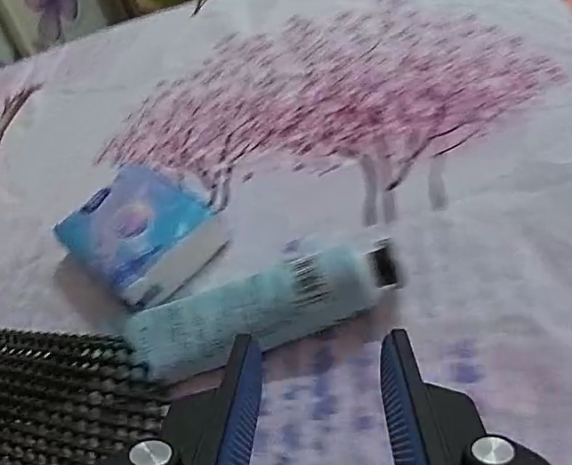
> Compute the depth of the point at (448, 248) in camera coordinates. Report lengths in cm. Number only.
19.6
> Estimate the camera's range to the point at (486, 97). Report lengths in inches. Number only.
9.8
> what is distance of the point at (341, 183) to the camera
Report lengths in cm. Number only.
23.6
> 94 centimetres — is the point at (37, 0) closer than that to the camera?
no
